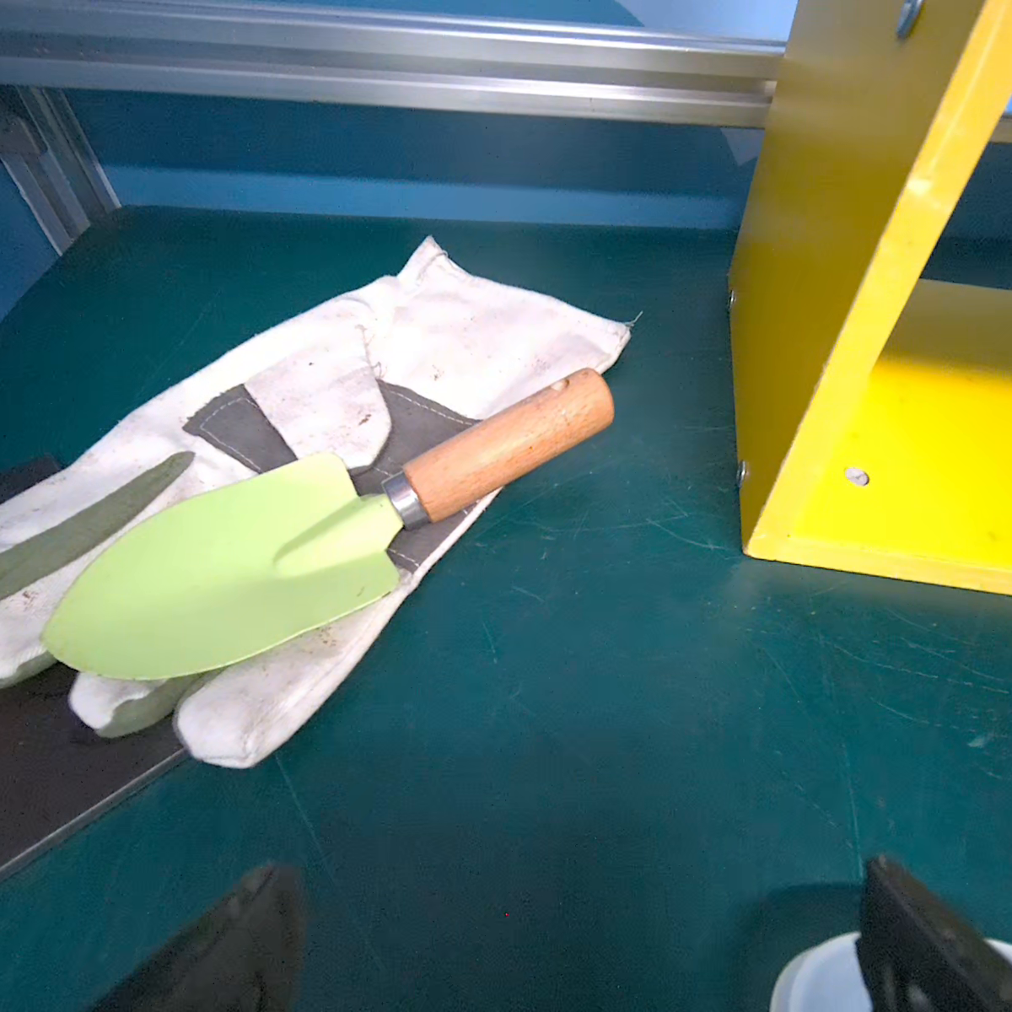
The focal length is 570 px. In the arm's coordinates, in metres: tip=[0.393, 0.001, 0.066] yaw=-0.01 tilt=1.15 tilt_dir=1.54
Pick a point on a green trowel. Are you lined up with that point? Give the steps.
Green trowel: at (261, 560)
Where the gripper would land, going straight down: (567, 930)
Gap right in the image ≈ -0.102 m
Gap up in the image ≈ 0.095 m
Image right, in the arm's axes = (cos(yaw), sin(yaw)) = (cos(-0.01), sin(-0.01)) = (1.000, -0.010)
Image up, in the arm's axes = (-sin(yaw), cos(yaw)) = (0.010, 1.000)
Move = gap right × image right + gap up × image up = -0.102 × (1.000, -0.010) + 0.095 × (0.010, 1.000) = (-0.101, 0.096) m
New position = tip + move = (0.393, 0.001) + (-0.101, 0.096) = (0.292, 0.097) m
Distance to move = √((-0.101)² + 0.096²) = 0.139 m
Lined up (within 0.02 m)? 0.139 ≥ 0.02, so no
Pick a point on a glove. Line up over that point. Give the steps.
Glove: at (464, 342)
Where the gripper would land, going straight down: (567, 930)
Gap right in the image ≈ -0.053 m
Gap up in the image ≈ 0.223 m
Image right, in the arm's axes = (cos(yaw), sin(yaw)) = (cos(-0.01), sin(-0.01)) = (1.000, -0.010)
Image up, in the arm's axes = (-sin(yaw), cos(yaw)) = (0.010, 1.000)
Move = gap right × image right + gap up × image up = -0.053 × (1.000, -0.010) + 0.223 × (0.010, 1.000) = (-0.051, 0.224) m
New position = tip + move = (0.393, 0.001) + (-0.051, 0.224) = (0.342, 0.225) m
Distance to move = √((-0.051)² + 0.224²) = 0.230 m
Lined up before the move (within 0.02 m)? 0.230 ≥ 0.02, so no
